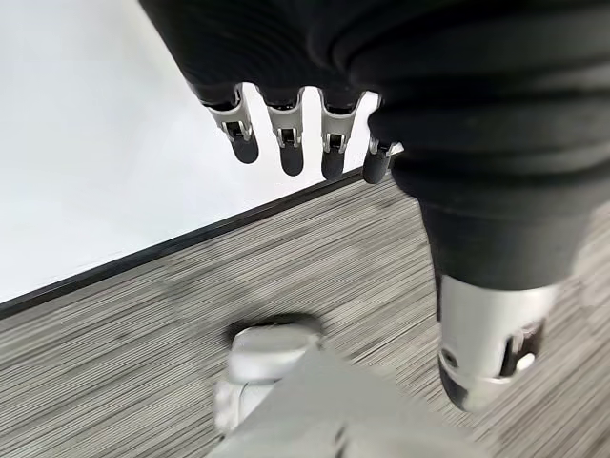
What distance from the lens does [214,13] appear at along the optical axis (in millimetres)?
67

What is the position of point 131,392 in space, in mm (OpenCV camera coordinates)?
(-303, 246, 500)

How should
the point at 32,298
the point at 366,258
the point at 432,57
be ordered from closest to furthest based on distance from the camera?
the point at 432,57, the point at 32,298, the point at 366,258

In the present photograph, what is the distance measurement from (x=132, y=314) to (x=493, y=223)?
1.911 feet

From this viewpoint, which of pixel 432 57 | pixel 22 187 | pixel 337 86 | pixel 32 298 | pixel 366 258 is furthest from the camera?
pixel 366 258

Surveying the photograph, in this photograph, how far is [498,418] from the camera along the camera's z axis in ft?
2.18

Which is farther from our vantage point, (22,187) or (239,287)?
(239,287)

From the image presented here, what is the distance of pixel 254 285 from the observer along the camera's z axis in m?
0.57

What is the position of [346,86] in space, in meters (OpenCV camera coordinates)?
(0.009, -0.044, 0.082)

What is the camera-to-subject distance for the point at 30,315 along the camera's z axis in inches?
18.69

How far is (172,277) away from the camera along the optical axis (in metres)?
0.54

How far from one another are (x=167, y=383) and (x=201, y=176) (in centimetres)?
35.7

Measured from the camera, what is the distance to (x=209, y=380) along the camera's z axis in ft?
1.75

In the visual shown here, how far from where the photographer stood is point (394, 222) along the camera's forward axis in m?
0.68

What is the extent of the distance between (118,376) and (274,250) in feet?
1.10

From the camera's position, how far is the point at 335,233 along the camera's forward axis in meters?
0.64

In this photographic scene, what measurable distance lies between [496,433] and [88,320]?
0.84 metres

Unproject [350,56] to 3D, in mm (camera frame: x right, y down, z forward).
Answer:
(8, -40, 63)

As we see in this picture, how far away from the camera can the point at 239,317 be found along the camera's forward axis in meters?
0.56

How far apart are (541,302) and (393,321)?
1.998 feet

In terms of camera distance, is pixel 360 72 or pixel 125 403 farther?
pixel 125 403

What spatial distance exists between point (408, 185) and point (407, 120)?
14mm

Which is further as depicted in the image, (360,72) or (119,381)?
(119,381)
